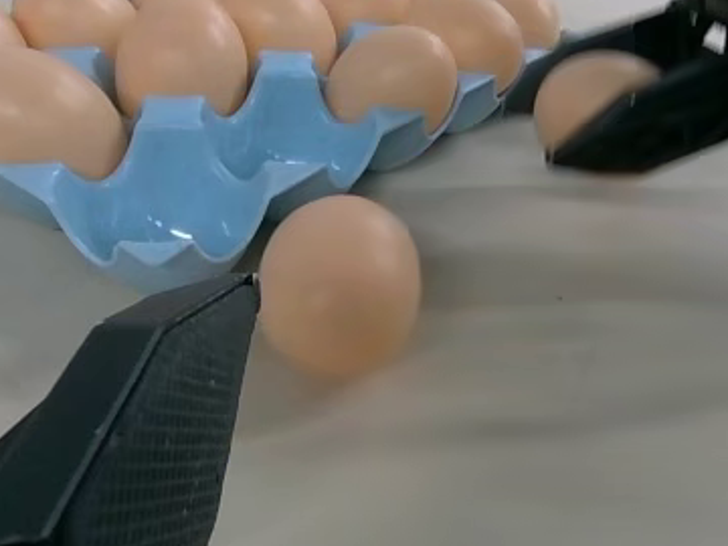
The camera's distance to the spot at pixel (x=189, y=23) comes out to 24 centimetres.
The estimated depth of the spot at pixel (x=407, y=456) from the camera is 18 centimetres.
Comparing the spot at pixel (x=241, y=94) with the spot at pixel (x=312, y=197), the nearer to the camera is the spot at pixel (x=312, y=197).
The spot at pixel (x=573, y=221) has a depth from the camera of 27 centimetres.
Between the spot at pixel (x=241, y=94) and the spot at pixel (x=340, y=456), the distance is 12 centimetres.
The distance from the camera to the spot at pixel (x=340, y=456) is 18 centimetres.
